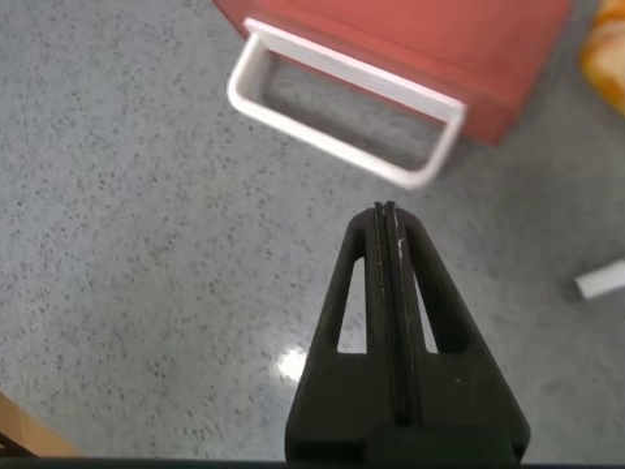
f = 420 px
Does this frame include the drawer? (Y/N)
Y
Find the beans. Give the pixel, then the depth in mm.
no beans in this image
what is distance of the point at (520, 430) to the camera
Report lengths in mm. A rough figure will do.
64
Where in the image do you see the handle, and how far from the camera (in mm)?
(347, 124), 305 millimetres
